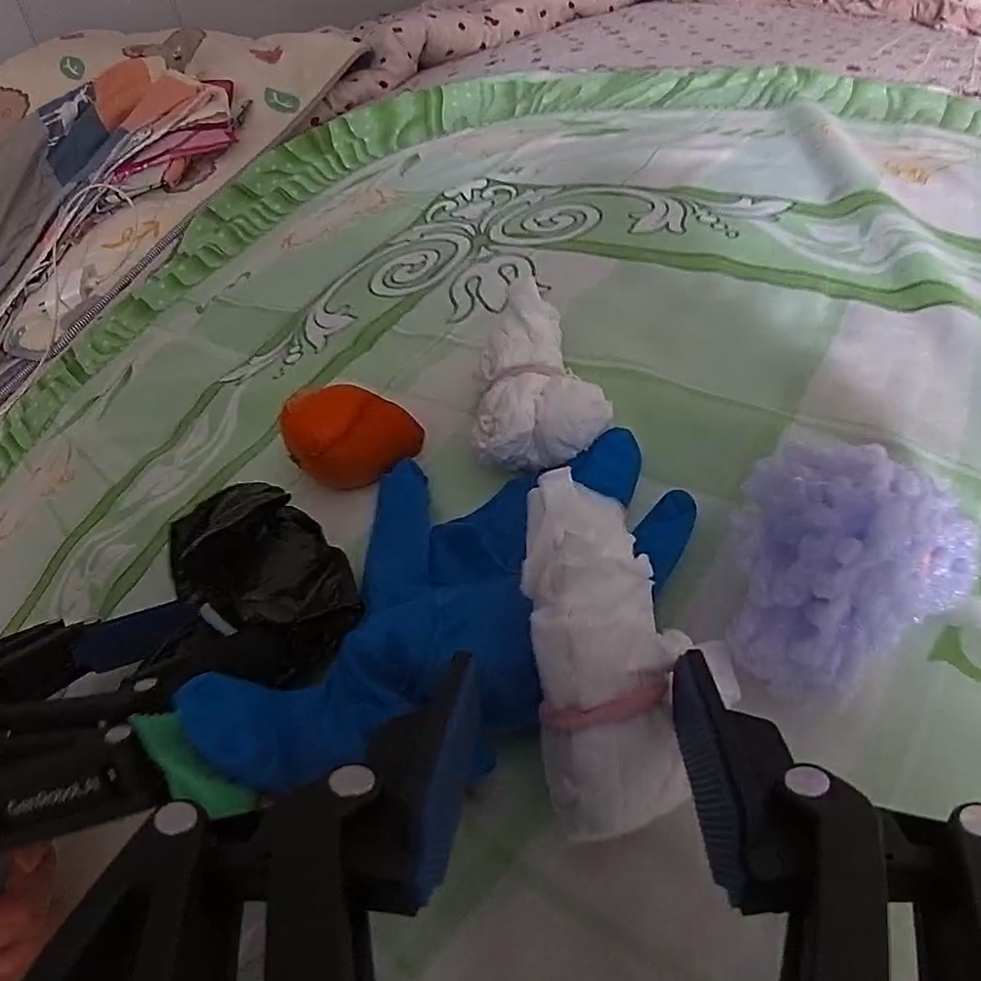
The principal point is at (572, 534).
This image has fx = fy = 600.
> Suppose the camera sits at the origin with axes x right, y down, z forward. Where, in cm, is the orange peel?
(-8.6, -2.9, 21.7)
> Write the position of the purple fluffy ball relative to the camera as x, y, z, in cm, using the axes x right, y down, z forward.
(5.3, 1.0, 10.9)
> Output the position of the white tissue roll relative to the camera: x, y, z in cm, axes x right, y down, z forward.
(0.3, 2.2, 11.8)
